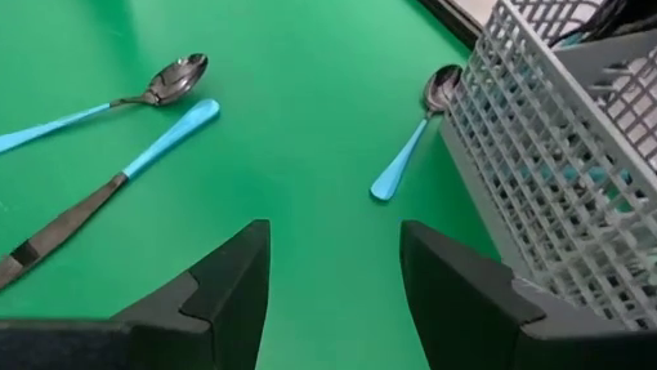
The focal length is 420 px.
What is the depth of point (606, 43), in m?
0.254
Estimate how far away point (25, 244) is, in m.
0.279
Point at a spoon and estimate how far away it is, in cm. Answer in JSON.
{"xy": [175, 80], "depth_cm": 35.9}
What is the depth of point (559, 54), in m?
0.257
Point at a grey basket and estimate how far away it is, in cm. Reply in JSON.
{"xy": [576, 116], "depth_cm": 22.2}
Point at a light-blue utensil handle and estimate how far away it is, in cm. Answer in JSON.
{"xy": [205, 110], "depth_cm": 36.5}
